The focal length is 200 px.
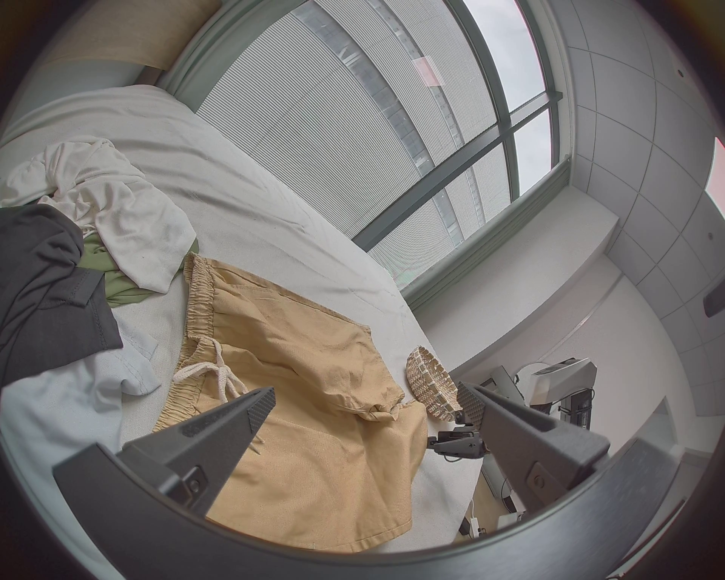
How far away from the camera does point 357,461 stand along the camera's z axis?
23.9 cm

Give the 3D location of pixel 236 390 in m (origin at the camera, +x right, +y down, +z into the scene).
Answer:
(-0.133, 0.107, 0.172)

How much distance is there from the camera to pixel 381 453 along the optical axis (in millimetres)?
250

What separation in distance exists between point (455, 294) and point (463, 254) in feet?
1.620

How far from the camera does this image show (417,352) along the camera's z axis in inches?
22.40

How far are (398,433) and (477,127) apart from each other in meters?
1.901

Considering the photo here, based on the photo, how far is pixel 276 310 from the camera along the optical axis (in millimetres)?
315

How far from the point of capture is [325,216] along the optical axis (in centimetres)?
127.7

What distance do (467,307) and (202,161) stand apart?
2292 mm

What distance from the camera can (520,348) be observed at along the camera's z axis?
2.002 m

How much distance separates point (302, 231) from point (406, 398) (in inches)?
24.75

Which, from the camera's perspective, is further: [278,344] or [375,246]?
[375,246]

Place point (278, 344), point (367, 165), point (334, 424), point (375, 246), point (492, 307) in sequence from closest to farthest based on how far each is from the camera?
point (278, 344)
point (334, 424)
point (367, 165)
point (375, 246)
point (492, 307)

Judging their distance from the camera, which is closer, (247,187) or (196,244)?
(196,244)

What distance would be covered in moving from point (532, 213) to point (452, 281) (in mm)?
1263

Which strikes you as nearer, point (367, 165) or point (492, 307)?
point (367, 165)

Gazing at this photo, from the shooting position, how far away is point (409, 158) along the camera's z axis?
3.830 feet

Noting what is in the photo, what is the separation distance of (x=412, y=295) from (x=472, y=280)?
2.376 ft

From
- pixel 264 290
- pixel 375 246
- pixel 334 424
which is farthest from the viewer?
pixel 375 246

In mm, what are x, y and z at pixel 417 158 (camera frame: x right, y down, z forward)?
(395, -924, 1188)

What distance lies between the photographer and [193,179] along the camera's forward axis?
12.36 inches

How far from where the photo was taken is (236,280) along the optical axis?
281mm

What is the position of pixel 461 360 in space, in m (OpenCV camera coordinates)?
(1.045, 0.733, 1.844)
